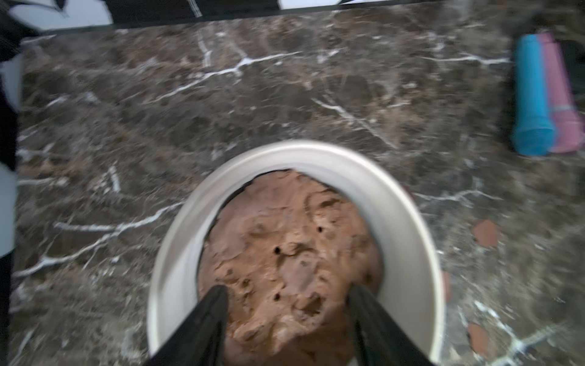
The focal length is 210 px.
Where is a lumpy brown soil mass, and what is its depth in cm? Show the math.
Location: (289, 248)
Endpoints: (199, 268), (382, 268)
Size in pixels = 382 - 199 = 183 px
Real size ~ 18.2 cm
Depth = focal length * real size / size in pixels = 210 * 18.2 / 183 = 20.9 cm
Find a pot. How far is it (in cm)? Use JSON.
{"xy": [411, 296], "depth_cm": 17.0}
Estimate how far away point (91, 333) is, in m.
0.27
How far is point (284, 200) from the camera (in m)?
0.21
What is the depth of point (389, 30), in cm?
40.6
